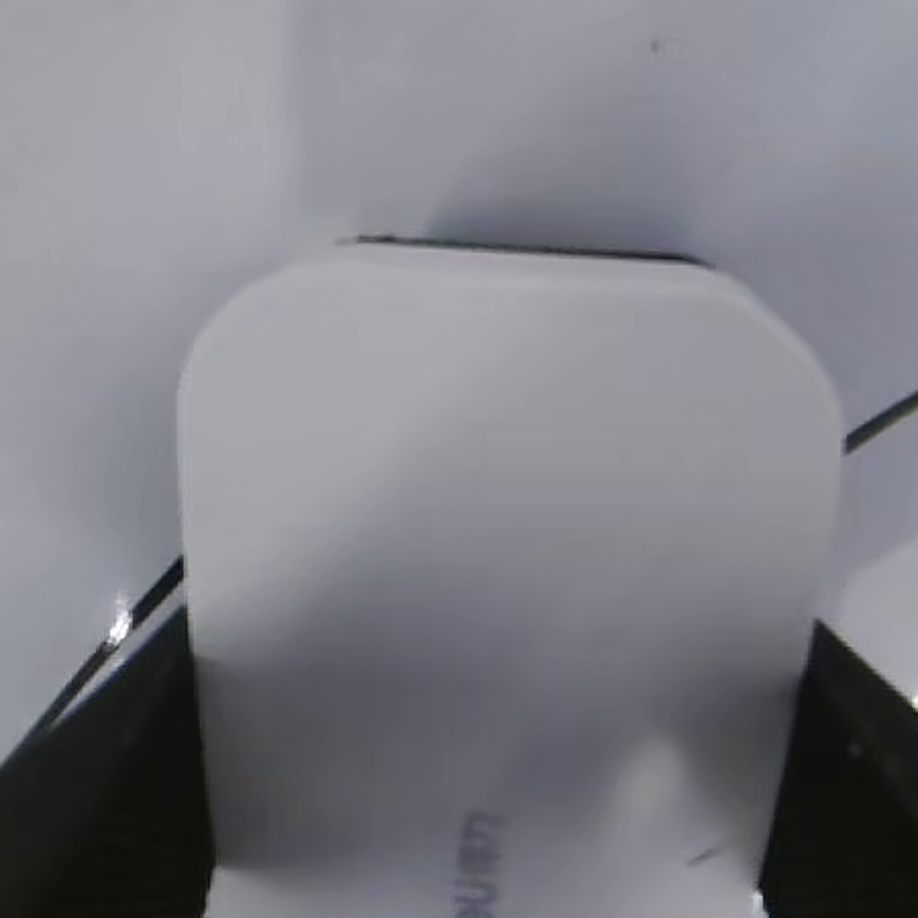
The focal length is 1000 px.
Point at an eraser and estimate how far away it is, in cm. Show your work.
Position in the image: (508, 470)
Edge pixels: (188, 607), (812, 607)
Size in pixels = 812 - 188 = 624 px
True size: about 6.1 cm
Depth = focal length * true size / size in pixels = 1000 * 6.1 / 624 = 9.8 cm
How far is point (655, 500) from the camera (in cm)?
9.2
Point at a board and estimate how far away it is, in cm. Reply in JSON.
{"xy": [508, 125], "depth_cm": 12.1}
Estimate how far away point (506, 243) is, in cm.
12.6
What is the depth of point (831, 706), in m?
0.09
